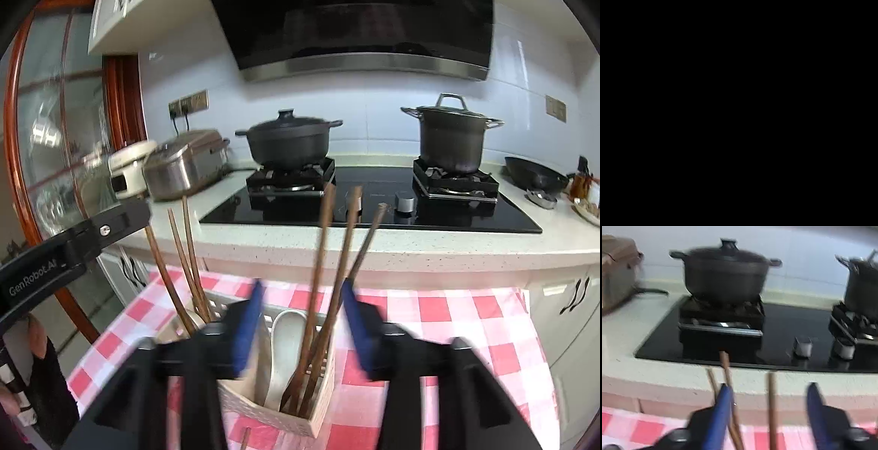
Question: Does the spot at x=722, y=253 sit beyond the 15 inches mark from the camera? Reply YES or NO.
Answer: YES

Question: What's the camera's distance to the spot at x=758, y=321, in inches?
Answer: approximately 23.2 inches

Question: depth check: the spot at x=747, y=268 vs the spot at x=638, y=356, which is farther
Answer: the spot at x=747, y=268

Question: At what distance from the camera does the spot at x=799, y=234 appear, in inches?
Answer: approximately 32.7 inches

